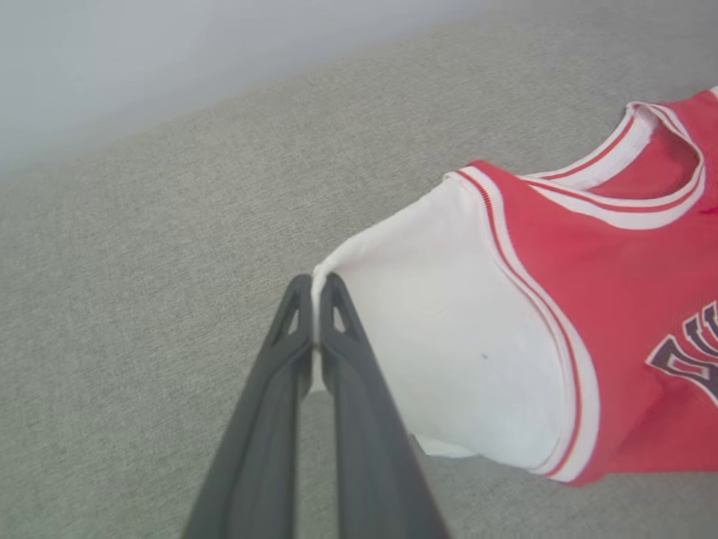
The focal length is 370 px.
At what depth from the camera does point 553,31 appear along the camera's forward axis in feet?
1.09

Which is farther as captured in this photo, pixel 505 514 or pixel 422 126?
pixel 422 126

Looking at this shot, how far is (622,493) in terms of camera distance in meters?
0.18

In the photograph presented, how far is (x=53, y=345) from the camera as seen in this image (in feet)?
0.65

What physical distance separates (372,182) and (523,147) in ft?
0.37

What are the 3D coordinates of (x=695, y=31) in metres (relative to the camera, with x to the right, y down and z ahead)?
(0.315, -0.221, 0.334)

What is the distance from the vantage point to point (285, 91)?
299 millimetres

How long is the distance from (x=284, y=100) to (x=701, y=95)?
12.57 inches

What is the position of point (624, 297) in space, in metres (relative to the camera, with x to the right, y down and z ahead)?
(0.149, 0.016, 0.214)

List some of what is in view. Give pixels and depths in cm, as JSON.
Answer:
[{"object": "pale wall", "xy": [7, 90], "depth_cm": 34.0}]

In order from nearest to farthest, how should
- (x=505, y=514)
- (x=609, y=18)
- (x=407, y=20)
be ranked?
(x=505, y=514), (x=609, y=18), (x=407, y=20)

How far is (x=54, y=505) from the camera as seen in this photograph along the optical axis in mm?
164

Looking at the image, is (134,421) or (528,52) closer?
(134,421)

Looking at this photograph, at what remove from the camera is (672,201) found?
0.785ft

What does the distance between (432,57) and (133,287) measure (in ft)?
0.98

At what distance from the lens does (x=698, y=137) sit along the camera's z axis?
10.10 inches

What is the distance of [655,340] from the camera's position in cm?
20.5

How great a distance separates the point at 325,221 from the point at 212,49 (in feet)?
1.09
